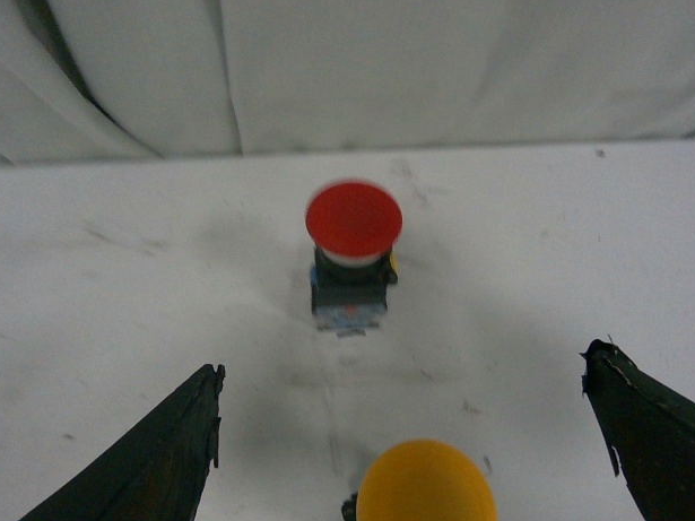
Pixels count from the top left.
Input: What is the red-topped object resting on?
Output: It is on a white, scuffed surface.
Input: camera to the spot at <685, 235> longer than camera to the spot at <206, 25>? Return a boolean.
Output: true
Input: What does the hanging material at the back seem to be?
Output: Pale fabric
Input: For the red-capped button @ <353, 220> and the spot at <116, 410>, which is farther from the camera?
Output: spot at <116, 410>
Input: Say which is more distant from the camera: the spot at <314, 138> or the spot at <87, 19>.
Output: spot at <314, 138>
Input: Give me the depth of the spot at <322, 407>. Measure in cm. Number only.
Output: 20.7
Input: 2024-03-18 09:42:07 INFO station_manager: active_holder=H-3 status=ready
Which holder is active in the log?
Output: The active holder is H-3.
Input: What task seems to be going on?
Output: The gripper seems to be reaching for or handling push buttons.
